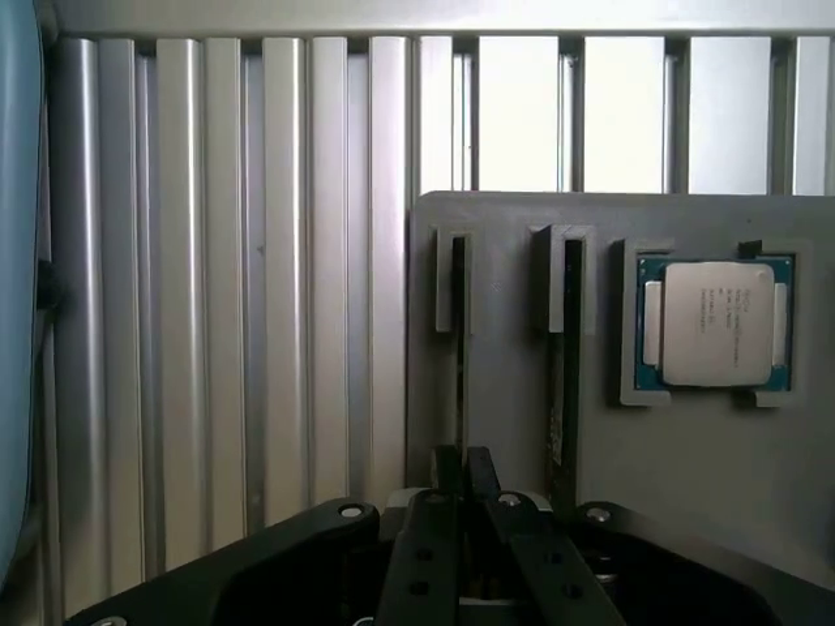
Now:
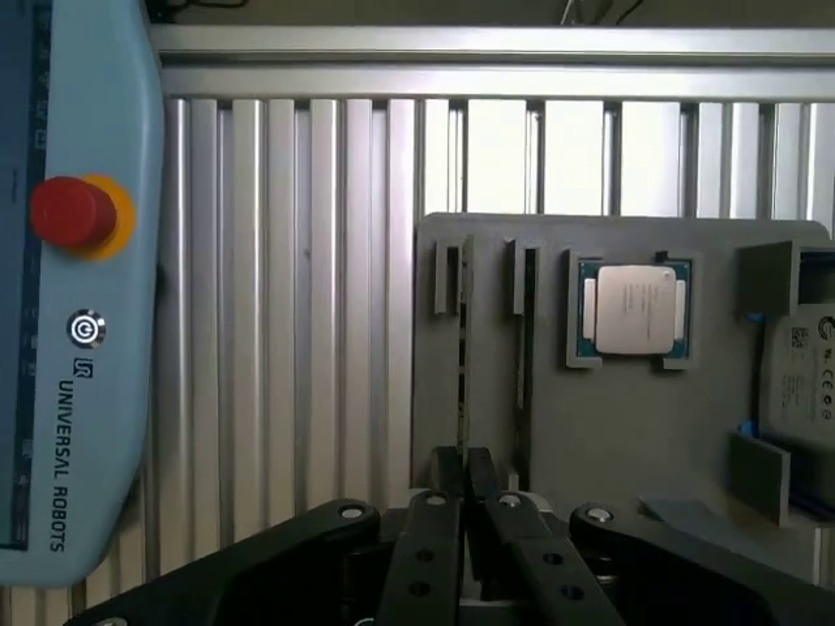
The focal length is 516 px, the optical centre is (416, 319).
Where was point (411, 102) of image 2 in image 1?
[401, 41]
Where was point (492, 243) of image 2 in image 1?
[514, 232]
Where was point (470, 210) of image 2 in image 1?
[482, 188]
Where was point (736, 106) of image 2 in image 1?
out of view
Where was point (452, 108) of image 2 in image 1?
[456, 50]
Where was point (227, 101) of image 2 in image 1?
[150, 41]
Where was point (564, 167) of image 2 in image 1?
[610, 128]
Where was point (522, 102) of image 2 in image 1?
[553, 39]
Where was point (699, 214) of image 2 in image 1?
[797, 190]
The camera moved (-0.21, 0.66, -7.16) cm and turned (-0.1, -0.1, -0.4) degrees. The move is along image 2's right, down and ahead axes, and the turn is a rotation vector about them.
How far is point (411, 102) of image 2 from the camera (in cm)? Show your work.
In image 1: (401, 41)
Lens distortion: small
With the camera's turn undone = (401, 41) rotated by (0.1, 0.1, 0.4) degrees = (404, 40)
Disparity in y = 40 - 102 = -62 px
Pixels from centre = 40 - 319 = -279 px
Depth = (focal length * move down - pixels from centre * move ahead) / disparity = (516 * 0.66 - (-279) * (-7.16)) / (-62) = (340.56 - 1997.64) / (-62) = -1657.08 / (-62) = 26.7 cm
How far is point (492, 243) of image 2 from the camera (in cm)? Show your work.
In image 1: (514, 232)
Lens distortion: small
With the camera's turn undone = (514, 232) rotated by (0.1, 0.1, 0.4) degrees = (516, 232)
Disparity in x = 516 - 492 = 24 px
Pixels from centre = 516 - 416 = 100 px
Depth = (focal length * move right - pixels from centre * move ahead) / disparity = (516 * (-0.21) - 100 * (-7.16)) / 24 = (-108.36 - (-716)) / 24 = 607.64 / 24 = 25.3 cm
